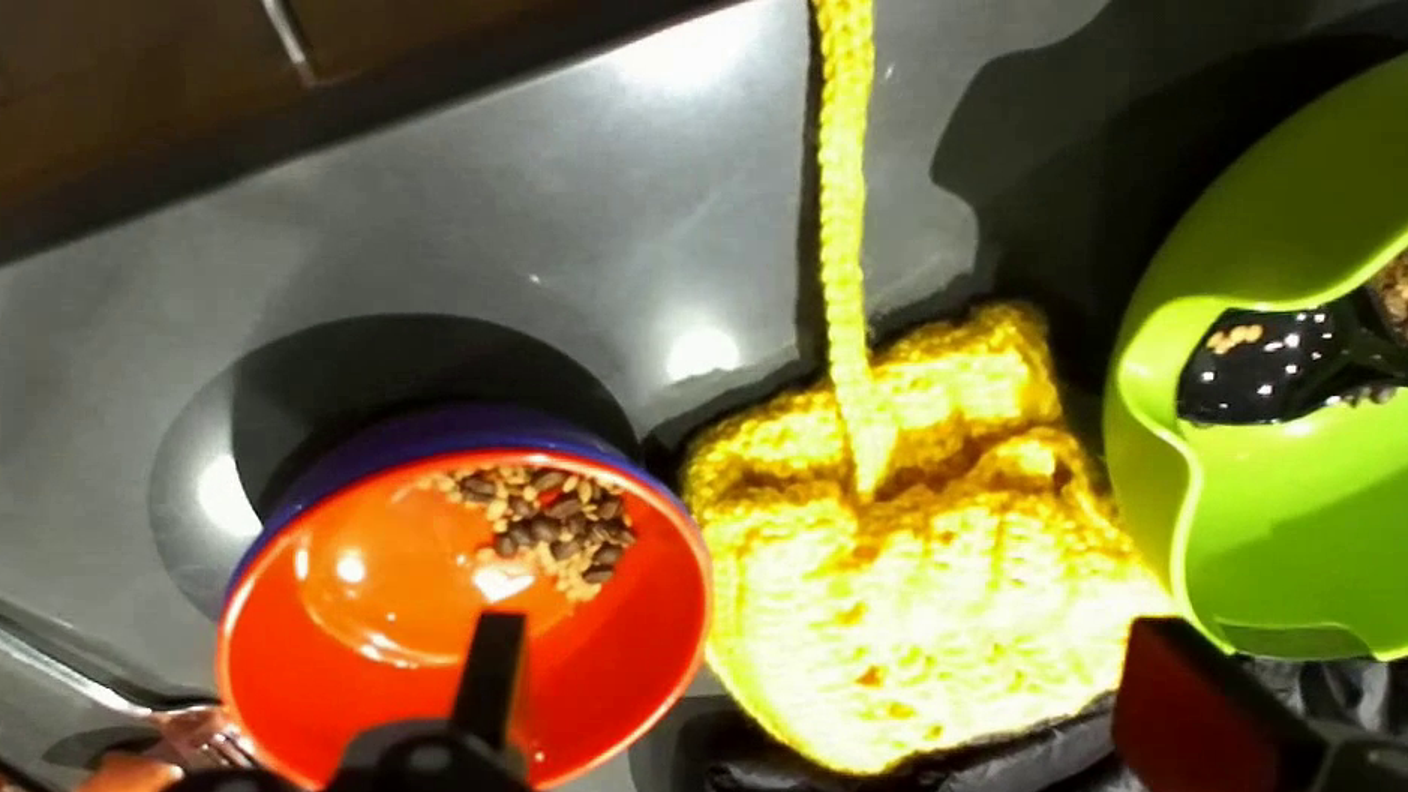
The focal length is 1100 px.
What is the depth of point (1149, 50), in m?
0.286
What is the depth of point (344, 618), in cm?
34.3
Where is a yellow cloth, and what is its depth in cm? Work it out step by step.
Location: (934, 587)
Edge pixels: (684, 472), (1035, 314)
Size in the image = √((1035 − 684)² + (472 − 314)²) = 385 px
Real size ≈ 11.0 cm
Distance = focal length × real size / size in the image = 1100 × 11.0 / 385 = 31.4 cm
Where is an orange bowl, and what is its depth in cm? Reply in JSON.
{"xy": [368, 587], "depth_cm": 34.0}
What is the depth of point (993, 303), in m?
0.323
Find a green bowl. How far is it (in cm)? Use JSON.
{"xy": [1354, 530], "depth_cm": 36.2}
